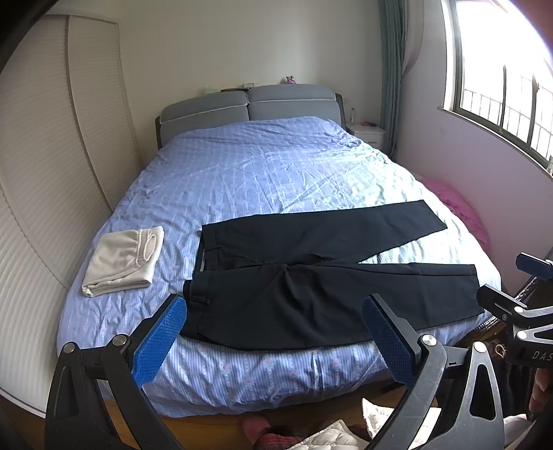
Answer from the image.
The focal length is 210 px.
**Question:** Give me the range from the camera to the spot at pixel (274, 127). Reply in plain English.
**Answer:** As far as I can tell, the spot at pixel (274, 127) is 153.4 centimeters from the camera.

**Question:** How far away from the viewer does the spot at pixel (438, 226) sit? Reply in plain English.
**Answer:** The camera sees the spot at pixel (438, 226) at a depth of 66.2 centimeters.

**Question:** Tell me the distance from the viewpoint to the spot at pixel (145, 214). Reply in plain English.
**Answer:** The spot at pixel (145, 214) lies at roughly 83.6 centimeters from the camera.

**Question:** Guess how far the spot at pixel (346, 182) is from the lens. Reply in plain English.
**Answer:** The spot at pixel (346, 182) lies at roughly 91.7 centimeters from the camera.

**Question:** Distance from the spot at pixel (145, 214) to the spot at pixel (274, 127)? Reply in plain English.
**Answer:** The actual distance between the spot at pixel (274, 127) and the spot at pixel (145, 214) is close to 118.9 centimeters.

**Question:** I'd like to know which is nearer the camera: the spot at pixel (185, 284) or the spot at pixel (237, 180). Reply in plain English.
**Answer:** Of the spot at pixel (185, 284) and the spot at pixel (237, 180), the one in front from the camera's view is the spot at pixel (185, 284).

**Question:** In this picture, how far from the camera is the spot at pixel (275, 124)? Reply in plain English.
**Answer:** The depth of the spot at pixel (275, 124) is 156.7 centimeters.

